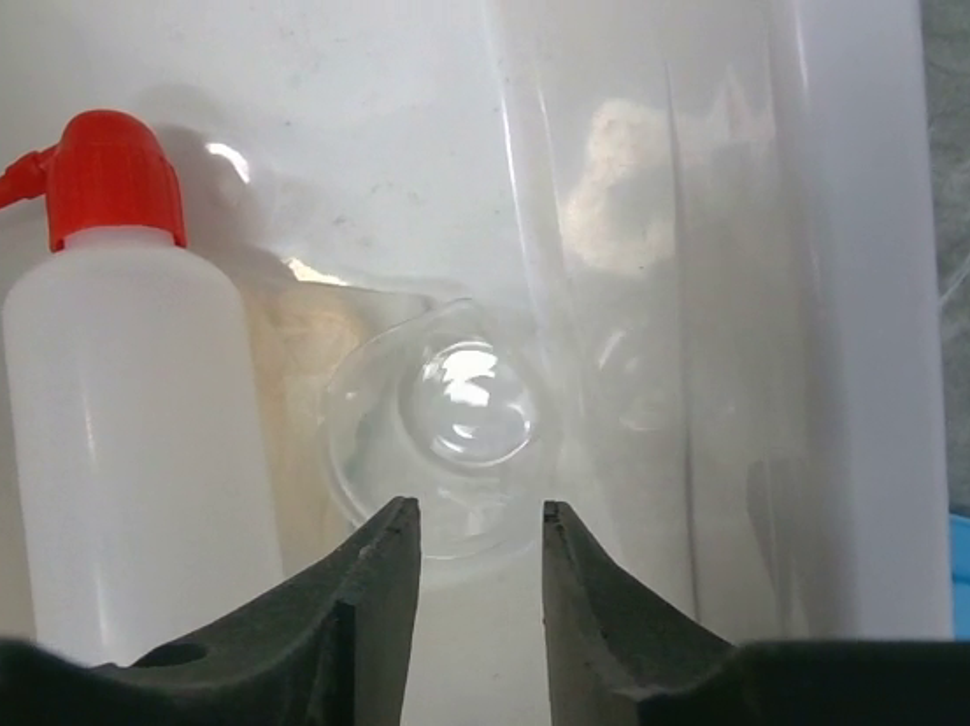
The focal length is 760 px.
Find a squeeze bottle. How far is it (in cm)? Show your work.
Pixel: (144, 481)
Edge pixels: (12, 417), (248, 344)
Size in pixels = sqrt((248 - 12)**2 + (417 - 344)**2) = 247 px
True size ~ 6.0 cm
Distance = focal length * true size / size in pixels = 760 * 6.0 / 247 = 18.5 cm
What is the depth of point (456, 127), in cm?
23.4
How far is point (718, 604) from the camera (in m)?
0.271
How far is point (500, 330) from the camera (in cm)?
24.7
